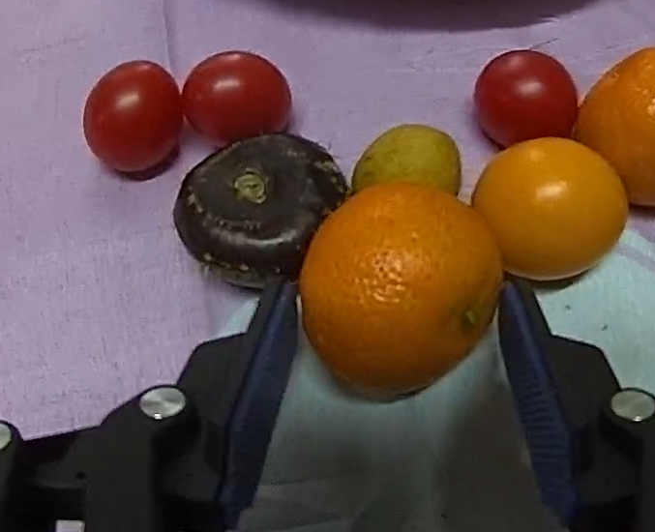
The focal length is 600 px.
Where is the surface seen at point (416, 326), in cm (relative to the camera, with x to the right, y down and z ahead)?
(1.6, 1.1, 10.9)

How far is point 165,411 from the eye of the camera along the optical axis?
0.082 metres

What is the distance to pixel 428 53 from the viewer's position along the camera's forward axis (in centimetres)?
18.6

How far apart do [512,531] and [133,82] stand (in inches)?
5.65

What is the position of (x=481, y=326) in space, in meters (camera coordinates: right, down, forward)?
(0.031, 0.013, 0.119)

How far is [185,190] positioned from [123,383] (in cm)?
4.9

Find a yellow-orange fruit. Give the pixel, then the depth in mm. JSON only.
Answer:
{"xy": [549, 208], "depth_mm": 123}

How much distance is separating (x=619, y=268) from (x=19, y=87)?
19.8 cm

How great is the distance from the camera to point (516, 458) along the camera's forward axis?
0.408 feet

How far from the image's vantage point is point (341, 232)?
0.114 m

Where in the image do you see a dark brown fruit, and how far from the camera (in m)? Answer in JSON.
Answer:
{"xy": [255, 203], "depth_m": 0.137}

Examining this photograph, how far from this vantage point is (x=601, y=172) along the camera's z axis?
0.414 feet

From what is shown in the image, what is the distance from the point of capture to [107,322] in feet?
0.467

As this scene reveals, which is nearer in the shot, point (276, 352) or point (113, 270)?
point (276, 352)

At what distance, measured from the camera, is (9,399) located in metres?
0.132

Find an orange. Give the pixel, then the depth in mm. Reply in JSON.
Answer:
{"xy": [400, 286], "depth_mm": 108}

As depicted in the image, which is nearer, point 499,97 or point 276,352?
point 276,352

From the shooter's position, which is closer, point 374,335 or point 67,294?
point 374,335

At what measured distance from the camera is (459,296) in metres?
0.111

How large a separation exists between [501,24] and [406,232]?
0.124m
